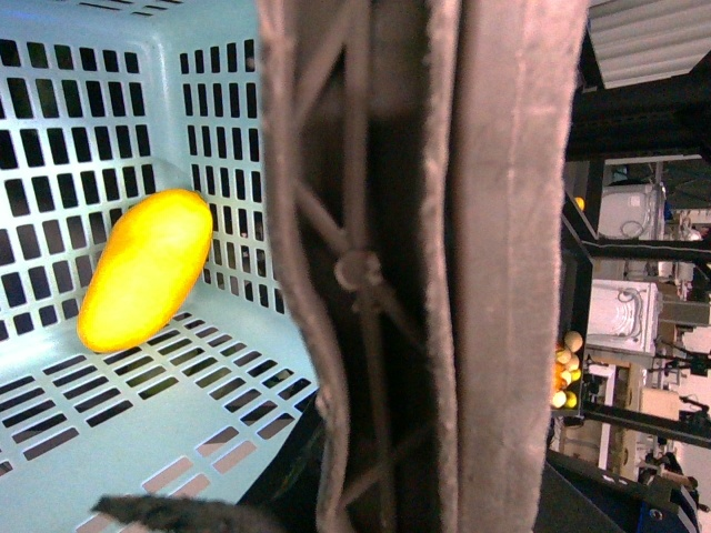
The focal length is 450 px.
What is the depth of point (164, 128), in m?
0.30
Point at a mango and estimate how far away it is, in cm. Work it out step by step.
Position in the image: (146, 268)
Edge pixels: (94, 351), (194, 191)
Span in pixels = √((194 - 94)² + (351 - 191)²) = 189 px
Physical span ≈ 12.0 cm
Depth = focal length · physical span / span in pixels = 450 · 12.0 / 189 = 28.6 cm
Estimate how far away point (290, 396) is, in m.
0.27
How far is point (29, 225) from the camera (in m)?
0.26
